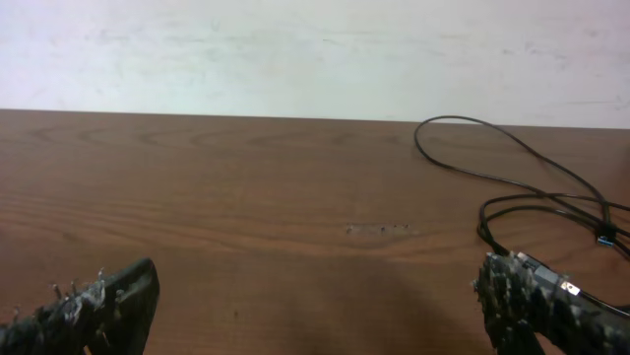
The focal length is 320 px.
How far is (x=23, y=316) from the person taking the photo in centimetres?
26.6

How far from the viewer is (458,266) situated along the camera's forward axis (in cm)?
30.9

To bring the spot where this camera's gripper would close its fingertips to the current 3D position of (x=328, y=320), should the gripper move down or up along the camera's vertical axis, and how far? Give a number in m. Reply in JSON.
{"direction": "down", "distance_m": 0.084}

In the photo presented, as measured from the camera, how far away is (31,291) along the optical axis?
0.940 ft

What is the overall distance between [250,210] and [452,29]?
436mm

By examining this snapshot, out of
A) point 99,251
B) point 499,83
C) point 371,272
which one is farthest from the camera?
point 499,83

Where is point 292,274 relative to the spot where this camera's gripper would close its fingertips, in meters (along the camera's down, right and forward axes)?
(0.058, -0.018, 0.207)

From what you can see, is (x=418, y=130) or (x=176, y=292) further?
(x=418, y=130)

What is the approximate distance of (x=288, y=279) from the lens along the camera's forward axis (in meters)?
0.297

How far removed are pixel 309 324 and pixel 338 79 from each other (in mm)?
437

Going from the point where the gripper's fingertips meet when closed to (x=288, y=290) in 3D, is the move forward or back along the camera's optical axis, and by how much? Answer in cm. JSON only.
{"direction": "forward", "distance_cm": 19.2}

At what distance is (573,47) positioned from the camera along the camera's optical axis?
0.522m

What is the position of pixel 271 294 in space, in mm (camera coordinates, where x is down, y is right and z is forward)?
(105, -36, 284)

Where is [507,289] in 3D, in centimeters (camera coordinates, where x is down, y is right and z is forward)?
(2.7, 4.7, 7.6)

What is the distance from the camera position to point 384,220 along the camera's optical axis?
14.45 inches

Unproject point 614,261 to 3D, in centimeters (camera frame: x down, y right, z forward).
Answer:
(8.5, 30.0, 31.4)

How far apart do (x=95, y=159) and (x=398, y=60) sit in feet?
1.689

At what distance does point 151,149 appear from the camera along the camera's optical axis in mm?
511

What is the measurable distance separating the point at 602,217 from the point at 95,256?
1.841ft

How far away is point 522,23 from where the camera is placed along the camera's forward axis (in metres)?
0.508

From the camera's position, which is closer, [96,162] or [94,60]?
[96,162]

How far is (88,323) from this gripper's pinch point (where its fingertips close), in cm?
5.5

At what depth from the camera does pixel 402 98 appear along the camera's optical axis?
0.587m

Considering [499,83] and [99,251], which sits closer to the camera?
[99,251]

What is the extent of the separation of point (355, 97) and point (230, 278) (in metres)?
0.412

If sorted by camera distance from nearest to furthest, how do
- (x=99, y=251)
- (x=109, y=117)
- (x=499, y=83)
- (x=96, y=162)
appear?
(x=99, y=251) < (x=96, y=162) < (x=499, y=83) < (x=109, y=117)

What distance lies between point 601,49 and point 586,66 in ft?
0.096
